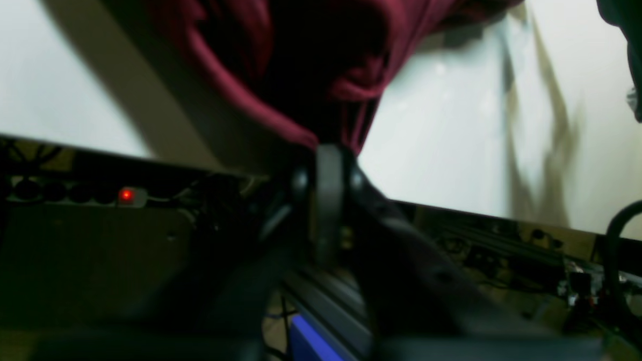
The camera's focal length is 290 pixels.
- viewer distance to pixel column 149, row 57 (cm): 8.6
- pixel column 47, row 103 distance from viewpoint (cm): 7.4
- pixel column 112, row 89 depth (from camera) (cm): 8.1
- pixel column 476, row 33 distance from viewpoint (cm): 18.2
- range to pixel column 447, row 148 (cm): 18.0
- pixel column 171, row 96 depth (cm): 9.0
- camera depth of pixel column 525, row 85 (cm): 22.3
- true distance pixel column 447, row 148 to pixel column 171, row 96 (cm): 15.3
